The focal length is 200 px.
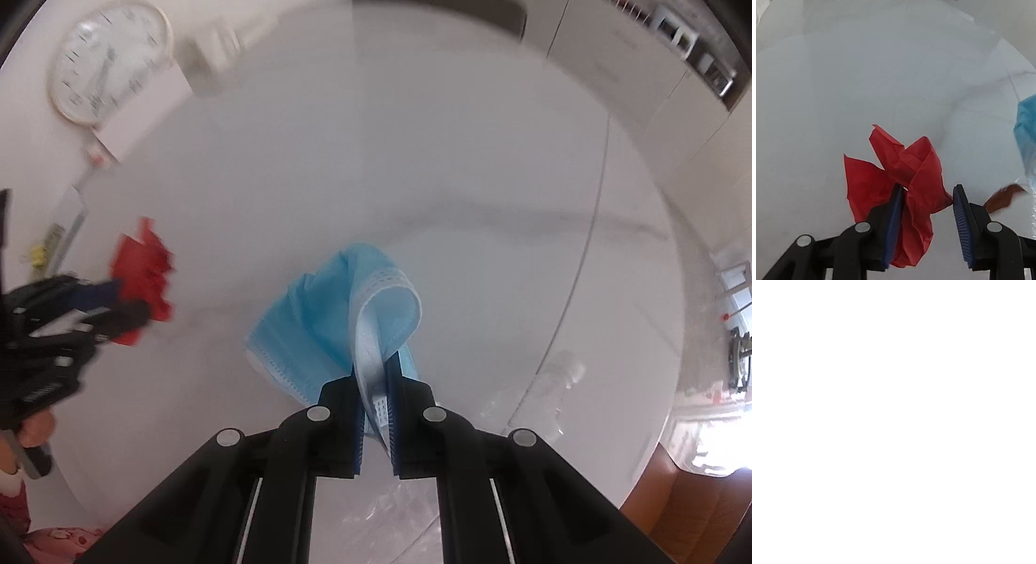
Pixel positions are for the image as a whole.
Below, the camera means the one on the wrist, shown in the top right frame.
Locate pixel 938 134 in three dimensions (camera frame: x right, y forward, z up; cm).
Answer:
(6.2, 27.9, 0.8)

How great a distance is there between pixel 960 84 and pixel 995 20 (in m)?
2.049

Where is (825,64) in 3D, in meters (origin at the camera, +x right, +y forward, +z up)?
(-0.128, 0.311, 0.131)

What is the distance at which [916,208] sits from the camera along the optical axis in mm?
112

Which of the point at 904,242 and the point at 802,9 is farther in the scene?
the point at 802,9

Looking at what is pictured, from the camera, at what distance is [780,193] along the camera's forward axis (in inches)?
7.65

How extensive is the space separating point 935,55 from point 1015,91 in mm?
213

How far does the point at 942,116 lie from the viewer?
299 millimetres

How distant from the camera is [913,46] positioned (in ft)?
1.279

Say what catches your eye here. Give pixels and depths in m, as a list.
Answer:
- brown scrap (1003, 195): 0.226 m
- white counter (820, 97): 0.273 m

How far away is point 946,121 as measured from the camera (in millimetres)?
295

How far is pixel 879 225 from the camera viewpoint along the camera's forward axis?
0.274 feet

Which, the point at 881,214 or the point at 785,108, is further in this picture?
the point at 785,108

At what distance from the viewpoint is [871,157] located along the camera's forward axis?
242 mm

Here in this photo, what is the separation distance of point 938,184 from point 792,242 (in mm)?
173

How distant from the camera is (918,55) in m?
0.374

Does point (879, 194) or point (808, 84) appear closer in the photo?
point (879, 194)

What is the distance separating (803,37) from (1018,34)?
238.8 centimetres
